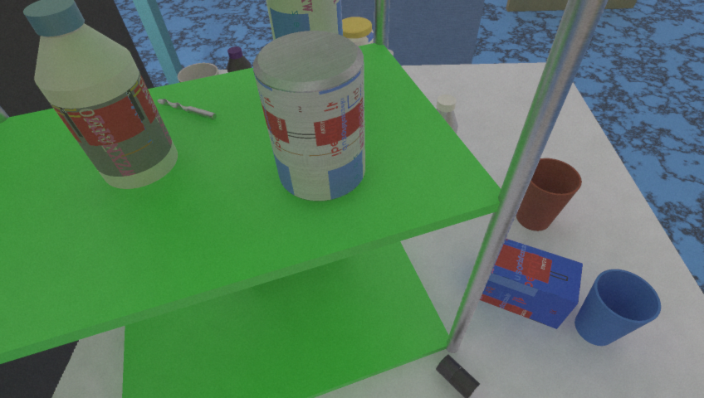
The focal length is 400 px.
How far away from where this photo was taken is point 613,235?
66.1 cm

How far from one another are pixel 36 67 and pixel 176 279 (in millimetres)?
174

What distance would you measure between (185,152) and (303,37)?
0.17 metres

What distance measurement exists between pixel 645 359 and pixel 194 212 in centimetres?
58.7

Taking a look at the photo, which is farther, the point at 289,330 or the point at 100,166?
the point at 289,330

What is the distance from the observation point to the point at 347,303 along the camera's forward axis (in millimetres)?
584

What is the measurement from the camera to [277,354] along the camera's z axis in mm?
539

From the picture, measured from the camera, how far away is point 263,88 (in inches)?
10.14

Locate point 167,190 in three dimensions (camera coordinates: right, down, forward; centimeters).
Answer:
(-15.6, -0.7, 34.1)

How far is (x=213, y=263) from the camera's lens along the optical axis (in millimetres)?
291

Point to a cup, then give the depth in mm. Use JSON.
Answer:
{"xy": [622, 301], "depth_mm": 533}

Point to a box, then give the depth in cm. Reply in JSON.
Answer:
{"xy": [534, 283], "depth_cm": 52.1}

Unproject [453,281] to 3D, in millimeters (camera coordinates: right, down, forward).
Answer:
(155, 126, 615)

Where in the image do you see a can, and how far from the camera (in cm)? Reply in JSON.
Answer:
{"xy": [314, 112], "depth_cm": 25.7}

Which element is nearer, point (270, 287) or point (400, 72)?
point (400, 72)

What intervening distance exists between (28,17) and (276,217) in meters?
0.20

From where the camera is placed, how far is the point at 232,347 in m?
0.55

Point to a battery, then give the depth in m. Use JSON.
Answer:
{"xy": [457, 376], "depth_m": 0.499}

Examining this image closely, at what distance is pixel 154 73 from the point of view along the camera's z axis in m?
2.36

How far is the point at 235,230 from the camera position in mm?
310

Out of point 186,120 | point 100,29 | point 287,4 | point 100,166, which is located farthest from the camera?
point 100,29
